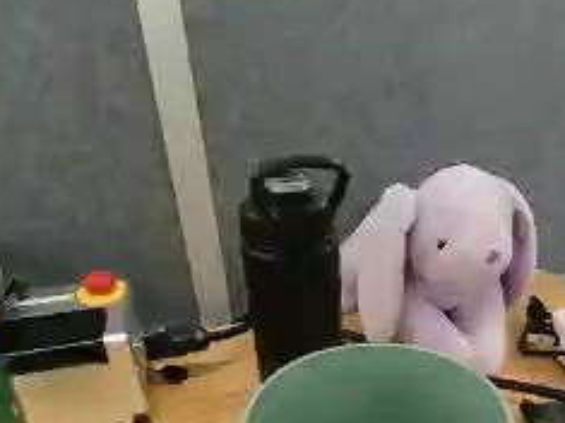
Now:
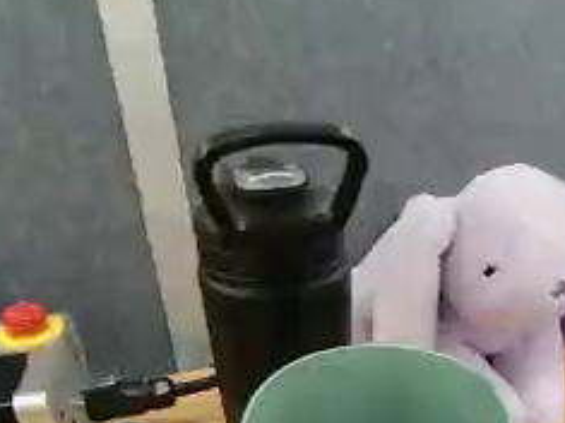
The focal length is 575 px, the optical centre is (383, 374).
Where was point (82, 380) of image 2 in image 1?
[140, 329]
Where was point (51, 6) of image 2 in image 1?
[110, 44]
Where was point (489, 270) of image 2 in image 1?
[441, 244]
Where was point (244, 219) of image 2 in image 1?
[275, 211]
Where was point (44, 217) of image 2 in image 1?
[100, 206]
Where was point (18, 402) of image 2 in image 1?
[107, 339]
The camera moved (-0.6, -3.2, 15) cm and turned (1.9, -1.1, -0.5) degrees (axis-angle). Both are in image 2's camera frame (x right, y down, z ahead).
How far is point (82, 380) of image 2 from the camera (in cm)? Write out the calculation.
In image 1: (140, 329)
Lens distortion: small
Corrected for the turn = (140, 329) rotated by (-1.9, 1.1, 0.5) degrees = (154, 346)
Shift in x = 154 - 82 = 72 px
Pixels from centre = 154 - 383 = -229 px
Depth = (focal length * move right - pixels from centre * move ahead) / shift = (575 * (-0.6) - (-229) * 15) / 72 = (-345 - (-3435)) / 72 = 3090 / 72 = 42.9 cm
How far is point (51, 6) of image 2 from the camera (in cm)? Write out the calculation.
In image 1: (110, 44)
Lens distortion: too large to triangulate
Estimated depth ~ 42.1 cm
